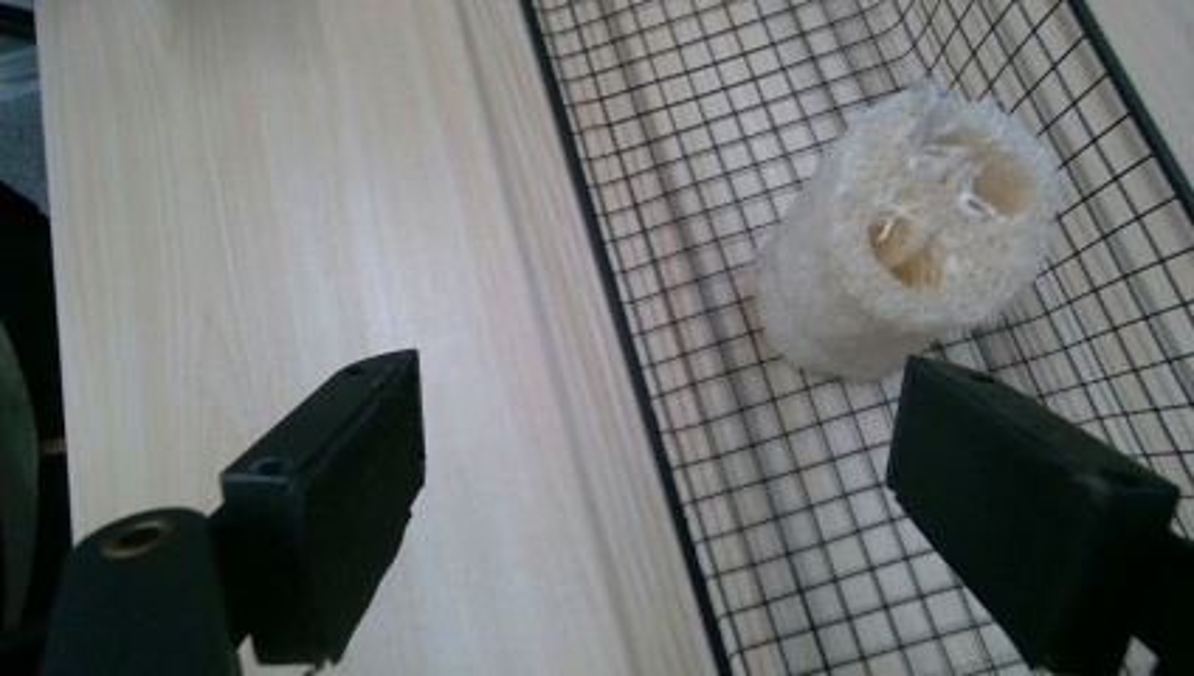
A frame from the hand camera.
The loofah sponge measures 6 centimetres across.
